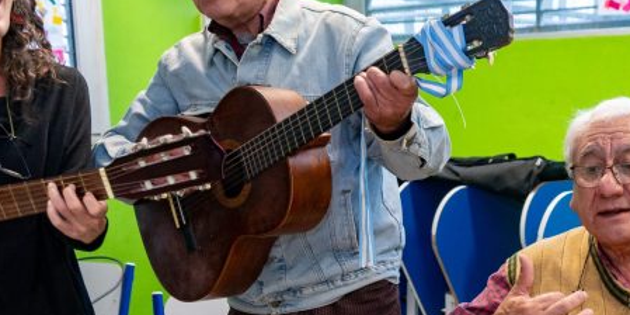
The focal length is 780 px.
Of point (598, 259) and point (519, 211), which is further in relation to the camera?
point (519, 211)

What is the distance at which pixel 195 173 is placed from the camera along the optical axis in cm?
159

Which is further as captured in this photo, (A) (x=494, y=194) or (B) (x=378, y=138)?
(A) (x=494, y=194)

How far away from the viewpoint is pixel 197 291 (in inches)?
67.9

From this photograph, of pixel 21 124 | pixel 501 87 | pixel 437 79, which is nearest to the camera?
pixel 437 79

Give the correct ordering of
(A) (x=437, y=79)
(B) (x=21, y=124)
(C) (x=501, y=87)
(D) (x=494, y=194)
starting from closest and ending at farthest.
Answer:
(A) (x=437, y=79) < (B) (x=21, y=124) < (D) (x=494, y=194) < (C) (x=501, y=87)

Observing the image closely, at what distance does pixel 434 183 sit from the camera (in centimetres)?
286

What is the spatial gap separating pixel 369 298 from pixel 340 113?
0.42 metres

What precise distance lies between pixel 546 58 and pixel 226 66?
181 centimetres

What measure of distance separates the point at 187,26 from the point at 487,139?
1.50 m

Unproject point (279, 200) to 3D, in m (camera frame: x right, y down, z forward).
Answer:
(-0.07, 0.08, 1.52)

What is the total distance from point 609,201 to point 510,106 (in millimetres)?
1876

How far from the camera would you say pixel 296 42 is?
1.69 meters

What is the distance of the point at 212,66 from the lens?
180cm

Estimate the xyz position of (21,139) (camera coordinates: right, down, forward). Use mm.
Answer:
(-587, -35, 1589)

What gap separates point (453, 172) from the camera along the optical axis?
2.72 meters

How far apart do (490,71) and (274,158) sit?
6.67 ft

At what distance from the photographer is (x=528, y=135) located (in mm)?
3250

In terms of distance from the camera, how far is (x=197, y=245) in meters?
1.73

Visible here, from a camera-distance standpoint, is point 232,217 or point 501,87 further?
point 501,87

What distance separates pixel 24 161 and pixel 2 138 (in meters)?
0.06

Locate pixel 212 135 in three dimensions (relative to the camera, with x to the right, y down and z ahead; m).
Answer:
(-0.21, -0.05, 1.65)

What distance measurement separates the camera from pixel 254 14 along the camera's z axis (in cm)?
173
